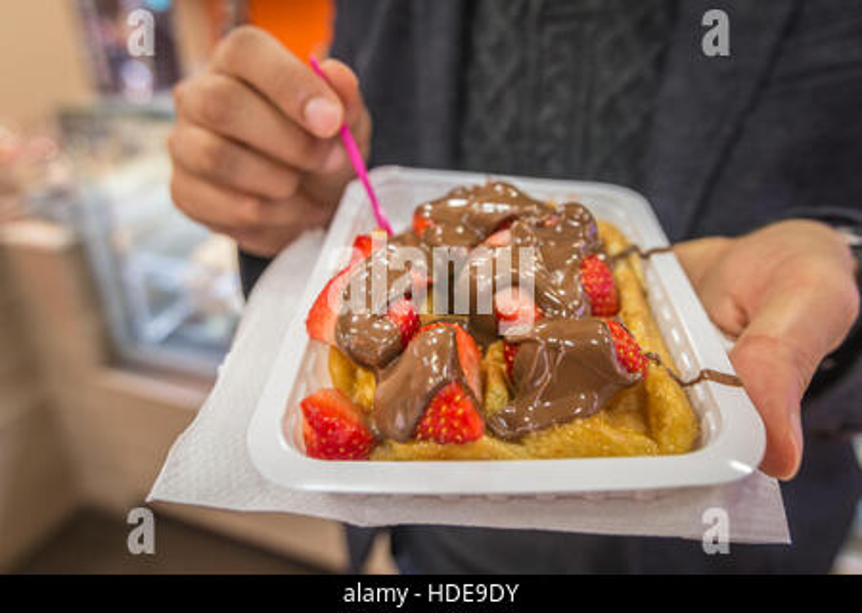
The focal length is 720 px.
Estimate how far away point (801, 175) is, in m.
0.30
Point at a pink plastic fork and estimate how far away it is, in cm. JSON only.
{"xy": [357, 161], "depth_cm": 28.0}
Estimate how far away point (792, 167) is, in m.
0.30
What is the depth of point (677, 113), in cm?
29.9
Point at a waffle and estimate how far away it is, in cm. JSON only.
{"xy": [579, 437], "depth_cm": 20.2}
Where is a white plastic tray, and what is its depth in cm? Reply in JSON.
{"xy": [512, 477], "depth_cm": 18.5}
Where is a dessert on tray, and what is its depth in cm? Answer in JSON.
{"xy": [493, 340], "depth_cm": 23.4}
